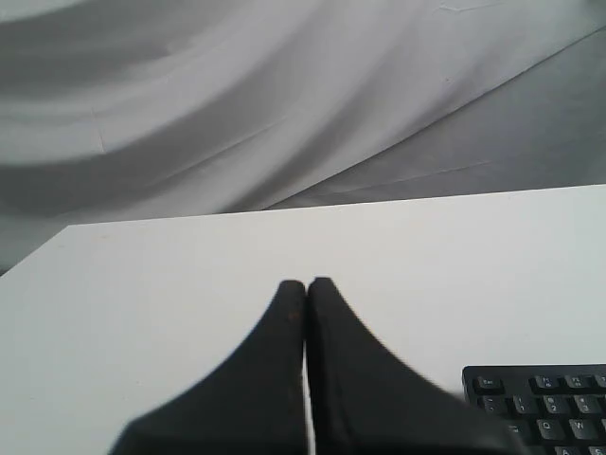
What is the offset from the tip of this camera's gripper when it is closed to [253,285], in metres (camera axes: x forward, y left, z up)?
(0.392, 0.054, -0.055)

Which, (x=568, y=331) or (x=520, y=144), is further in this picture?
(x=520, y=144)

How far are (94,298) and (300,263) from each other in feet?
0.781

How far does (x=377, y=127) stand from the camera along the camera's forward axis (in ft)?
3.625

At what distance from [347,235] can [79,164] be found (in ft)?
2.718

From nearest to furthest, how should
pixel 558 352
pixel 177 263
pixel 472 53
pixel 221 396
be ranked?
pixel 221 396, pixel 558 352, pixel 177 263, pixel 472 53

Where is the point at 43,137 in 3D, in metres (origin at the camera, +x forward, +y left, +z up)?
(1.114, 0.611, 0.162)

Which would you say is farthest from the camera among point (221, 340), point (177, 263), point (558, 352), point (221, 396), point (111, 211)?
point (111, 211)

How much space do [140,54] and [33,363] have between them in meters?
0.780

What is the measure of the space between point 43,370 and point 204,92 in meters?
0.758

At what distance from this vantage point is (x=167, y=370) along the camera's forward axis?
0.410m

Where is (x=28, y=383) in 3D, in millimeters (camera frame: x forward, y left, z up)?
(421, 244, -158)

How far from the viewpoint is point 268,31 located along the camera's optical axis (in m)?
1.022

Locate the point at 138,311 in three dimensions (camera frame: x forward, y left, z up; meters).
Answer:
(0.501, 0.174, -0.112)

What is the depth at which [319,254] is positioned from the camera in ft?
1.798

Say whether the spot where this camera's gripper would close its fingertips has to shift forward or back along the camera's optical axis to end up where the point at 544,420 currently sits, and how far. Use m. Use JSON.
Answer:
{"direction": "forward", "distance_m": 0.164}

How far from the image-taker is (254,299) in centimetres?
48.9

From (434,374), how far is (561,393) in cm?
8.9

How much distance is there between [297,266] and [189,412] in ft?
1.556

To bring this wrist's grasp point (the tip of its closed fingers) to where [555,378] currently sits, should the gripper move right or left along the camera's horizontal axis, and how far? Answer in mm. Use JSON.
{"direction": "right", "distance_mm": 162}

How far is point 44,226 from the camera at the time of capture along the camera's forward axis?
3.979ft

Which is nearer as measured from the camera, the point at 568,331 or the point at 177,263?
the point at 568,331

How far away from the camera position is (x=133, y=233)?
2.168ft

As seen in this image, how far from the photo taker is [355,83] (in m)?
1.059

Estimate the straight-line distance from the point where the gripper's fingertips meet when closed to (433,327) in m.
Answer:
0.318

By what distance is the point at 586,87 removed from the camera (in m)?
1.014

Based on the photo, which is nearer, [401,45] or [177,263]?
[177,263]
